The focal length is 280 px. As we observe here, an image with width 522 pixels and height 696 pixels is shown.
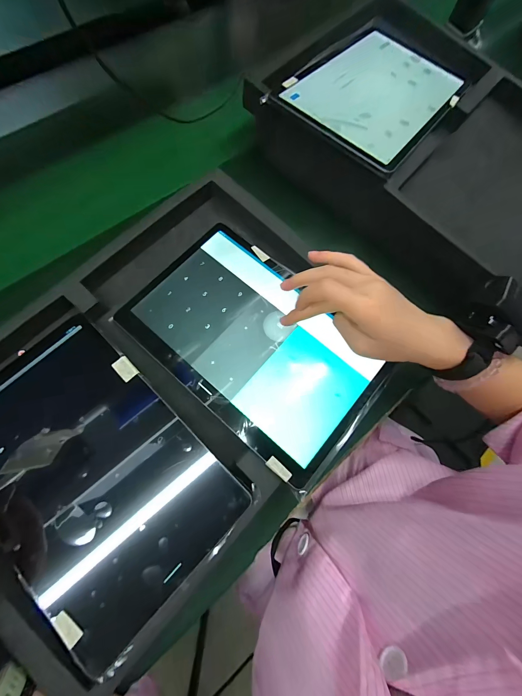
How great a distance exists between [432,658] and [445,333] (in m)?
0.228

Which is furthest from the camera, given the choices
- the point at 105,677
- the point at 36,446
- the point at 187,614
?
the point at 36,446

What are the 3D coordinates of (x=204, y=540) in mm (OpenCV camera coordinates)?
(-47, 160, 231)

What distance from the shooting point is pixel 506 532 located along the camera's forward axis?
6.60 inches

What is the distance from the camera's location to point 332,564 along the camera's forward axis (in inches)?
9.82

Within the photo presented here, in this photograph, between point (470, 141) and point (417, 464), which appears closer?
point (417, 464)

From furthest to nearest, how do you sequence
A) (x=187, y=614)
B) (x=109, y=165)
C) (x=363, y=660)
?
(x=109, y=165)
(x=187, y=614)
(x=363, y=660)

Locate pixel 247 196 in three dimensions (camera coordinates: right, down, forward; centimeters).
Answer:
(-1.5, -17.5, 32.0)

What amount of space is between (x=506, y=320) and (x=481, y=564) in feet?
0.584

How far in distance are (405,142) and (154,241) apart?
0.999 ft

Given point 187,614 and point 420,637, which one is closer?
point 420,637

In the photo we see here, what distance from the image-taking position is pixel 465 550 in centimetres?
18.1

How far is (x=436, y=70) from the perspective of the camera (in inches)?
14.75

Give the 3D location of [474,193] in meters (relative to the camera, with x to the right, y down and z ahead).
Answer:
(0.270, -0.197, 0.353)

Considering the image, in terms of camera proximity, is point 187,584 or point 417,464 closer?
point 187,584

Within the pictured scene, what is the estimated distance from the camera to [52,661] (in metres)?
0.207

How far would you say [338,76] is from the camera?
0.339m

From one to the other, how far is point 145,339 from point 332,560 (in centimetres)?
27.4

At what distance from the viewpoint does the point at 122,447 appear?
1.197 m

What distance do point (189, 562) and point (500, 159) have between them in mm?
573

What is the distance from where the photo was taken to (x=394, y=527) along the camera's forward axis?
0.223 meters

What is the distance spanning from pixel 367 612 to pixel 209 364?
24.1cm

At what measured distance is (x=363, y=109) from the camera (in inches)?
12.59
